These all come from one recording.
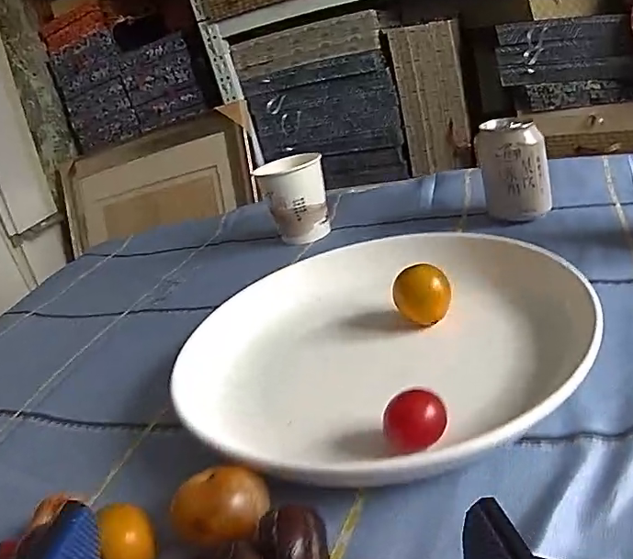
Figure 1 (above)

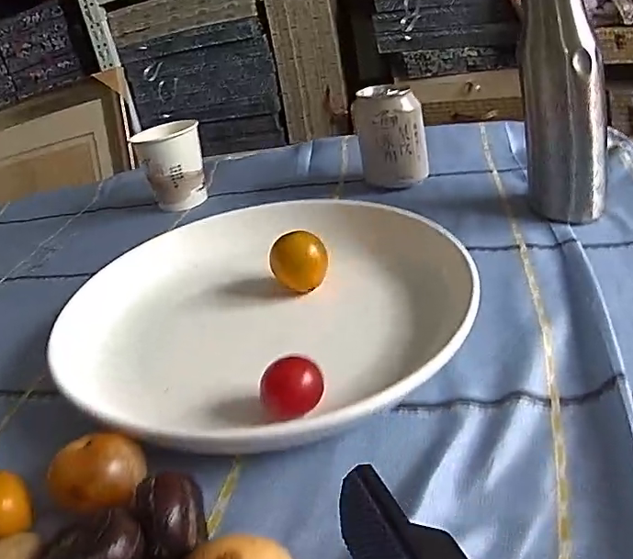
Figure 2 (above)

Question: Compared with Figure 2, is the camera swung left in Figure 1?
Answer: Yes.

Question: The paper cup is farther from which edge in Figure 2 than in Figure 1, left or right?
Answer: Right.

